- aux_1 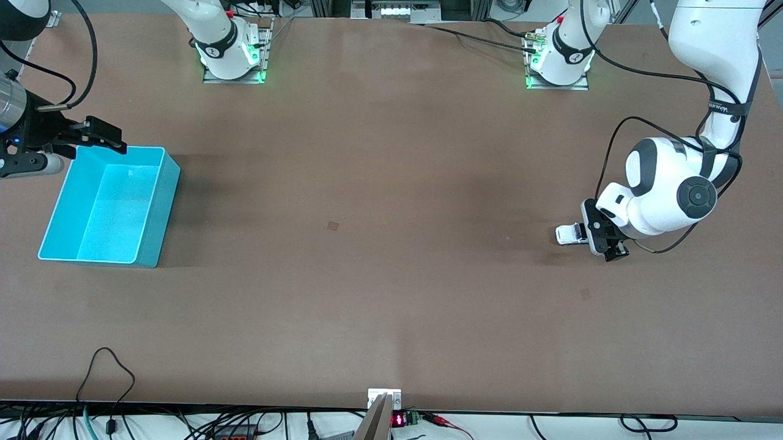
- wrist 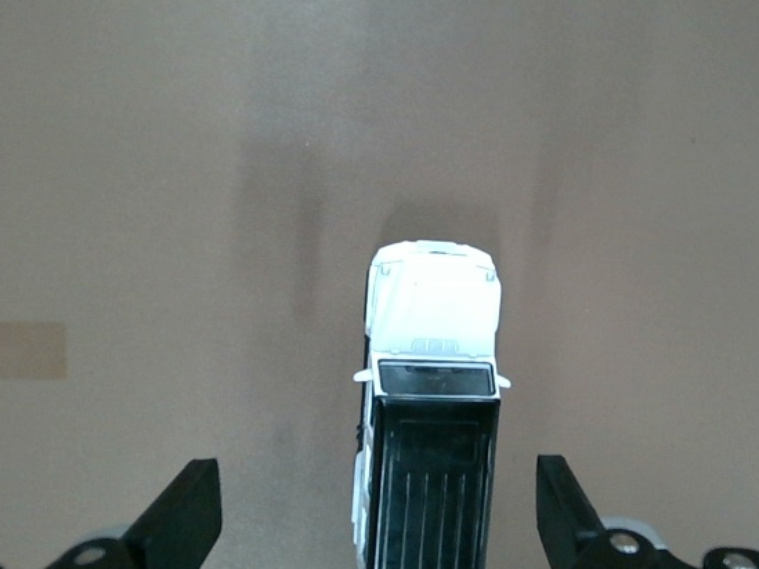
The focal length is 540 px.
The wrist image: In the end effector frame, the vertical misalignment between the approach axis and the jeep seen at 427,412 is 0.5 inches up.
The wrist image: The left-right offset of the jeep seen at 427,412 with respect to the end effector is 0.6 inches right.
